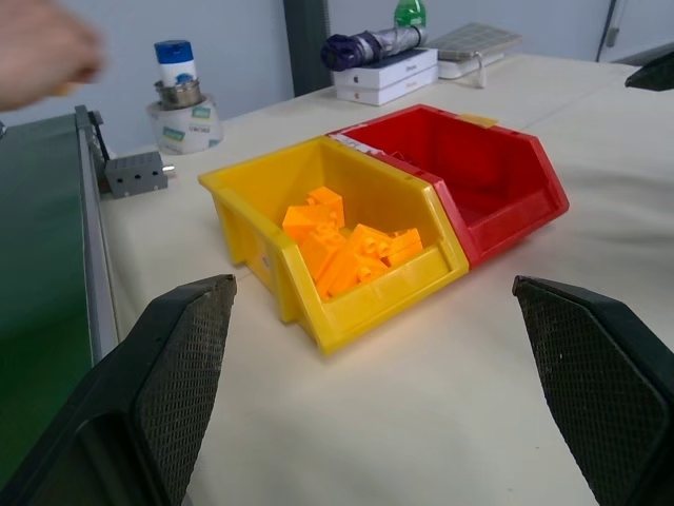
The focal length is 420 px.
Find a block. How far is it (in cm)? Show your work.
Location: (323, 195)
Endpoints: (312, 190), (343, 214)
Size in pixels = √((343 - 312)² + (214 - 190)²) = 39 px
Physical size ≈ 3.7 cm
Depth = focal length × physical size / size in pixels = 420 × 3.7 / 39 = 39.8 cm
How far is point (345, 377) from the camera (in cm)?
24.8
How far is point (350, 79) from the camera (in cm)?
68.6
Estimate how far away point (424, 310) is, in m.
0.287
